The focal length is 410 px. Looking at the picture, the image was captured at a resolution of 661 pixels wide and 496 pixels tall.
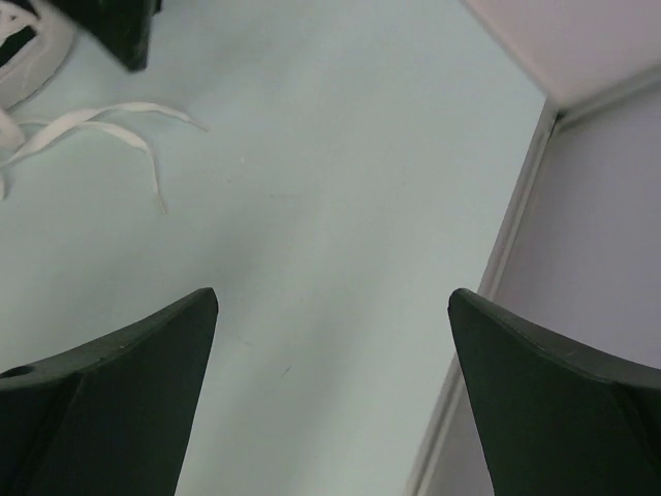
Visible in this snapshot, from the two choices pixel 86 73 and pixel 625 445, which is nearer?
pixel 625 445

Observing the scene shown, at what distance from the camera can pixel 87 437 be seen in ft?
0.240

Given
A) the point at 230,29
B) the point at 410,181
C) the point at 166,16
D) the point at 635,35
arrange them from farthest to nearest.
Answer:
the point at 635,35 > the point at 410,181 > the point at 230,29 > the point at 166,16

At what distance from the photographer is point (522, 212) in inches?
21.18

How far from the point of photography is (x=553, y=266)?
1.630 feet

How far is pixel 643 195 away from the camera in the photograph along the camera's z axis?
45.9 cm

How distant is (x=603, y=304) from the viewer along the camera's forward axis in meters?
0.418

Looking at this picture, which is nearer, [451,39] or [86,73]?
[86,73]

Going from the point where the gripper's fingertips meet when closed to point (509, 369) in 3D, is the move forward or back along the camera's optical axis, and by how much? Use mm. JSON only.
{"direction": "back", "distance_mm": 50}

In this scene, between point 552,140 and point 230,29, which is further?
point 552,140

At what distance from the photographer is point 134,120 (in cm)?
32.0

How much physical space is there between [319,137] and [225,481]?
312mm

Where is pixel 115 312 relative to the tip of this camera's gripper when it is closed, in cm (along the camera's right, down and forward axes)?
(-16.1, 2.9, 14.6)

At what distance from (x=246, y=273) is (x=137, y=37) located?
18.8 cm

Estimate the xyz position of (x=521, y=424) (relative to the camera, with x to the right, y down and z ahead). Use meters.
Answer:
(0.043, 0.041, 0.093)

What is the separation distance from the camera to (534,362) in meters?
0.086

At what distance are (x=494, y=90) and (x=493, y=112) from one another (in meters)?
0.034

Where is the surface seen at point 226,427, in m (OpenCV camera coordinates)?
(-0.086, 0.141, 0.320)

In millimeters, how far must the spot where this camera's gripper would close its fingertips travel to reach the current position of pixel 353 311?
244

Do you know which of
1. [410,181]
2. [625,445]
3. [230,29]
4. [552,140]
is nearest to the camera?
[625,445]

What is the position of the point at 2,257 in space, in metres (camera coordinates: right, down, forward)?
(-0.224, 0.005, 0.269)

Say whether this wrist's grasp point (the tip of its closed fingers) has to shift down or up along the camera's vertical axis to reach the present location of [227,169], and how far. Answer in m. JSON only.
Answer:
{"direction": "up", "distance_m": 0.087}

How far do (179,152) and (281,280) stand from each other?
0.452 ft

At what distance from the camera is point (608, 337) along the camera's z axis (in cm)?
39.4

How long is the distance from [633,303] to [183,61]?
1.575 feet

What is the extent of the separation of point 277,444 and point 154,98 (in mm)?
305

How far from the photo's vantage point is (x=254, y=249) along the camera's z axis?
352 millimetres
